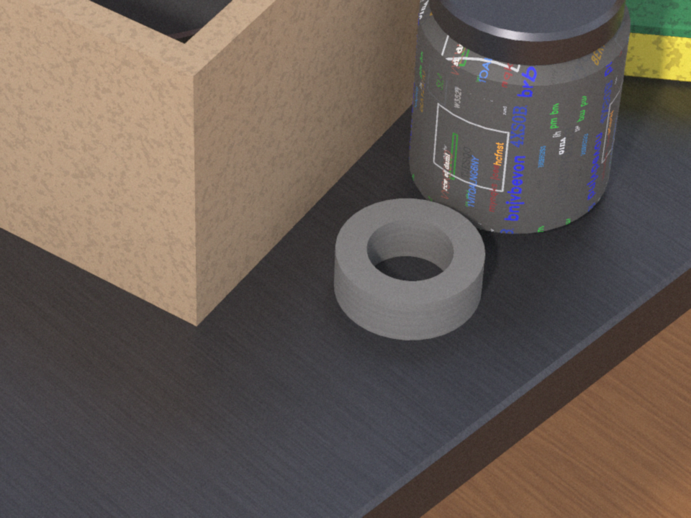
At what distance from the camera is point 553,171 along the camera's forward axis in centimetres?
93.1

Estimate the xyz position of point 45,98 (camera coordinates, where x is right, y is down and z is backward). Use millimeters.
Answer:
(-105, -57, -888)

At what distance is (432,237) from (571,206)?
0.055m

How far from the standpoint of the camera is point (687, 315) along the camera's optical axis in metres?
1.959

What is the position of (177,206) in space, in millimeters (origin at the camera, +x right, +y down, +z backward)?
(-59, -18, -883)

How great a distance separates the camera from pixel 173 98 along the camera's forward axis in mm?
848

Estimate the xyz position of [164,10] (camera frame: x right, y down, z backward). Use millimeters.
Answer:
(-74, -102, -1036)

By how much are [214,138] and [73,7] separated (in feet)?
0.215

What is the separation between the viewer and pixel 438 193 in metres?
0.953

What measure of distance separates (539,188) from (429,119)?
4.8cm

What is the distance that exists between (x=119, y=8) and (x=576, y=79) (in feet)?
0.734

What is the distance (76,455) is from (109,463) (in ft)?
0.039

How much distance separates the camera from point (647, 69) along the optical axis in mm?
1020

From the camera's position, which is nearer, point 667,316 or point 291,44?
point 291,44

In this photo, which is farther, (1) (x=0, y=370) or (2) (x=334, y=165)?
(2) (x=334, y=165)

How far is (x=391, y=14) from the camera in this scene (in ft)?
3.132

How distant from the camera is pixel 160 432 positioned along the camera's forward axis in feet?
2.897

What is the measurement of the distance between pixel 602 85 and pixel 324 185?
120 mm

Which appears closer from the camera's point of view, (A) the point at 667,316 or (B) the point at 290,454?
(B) the point at 290,454

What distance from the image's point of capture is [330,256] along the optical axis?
947 millimetres

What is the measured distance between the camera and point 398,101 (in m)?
0.996
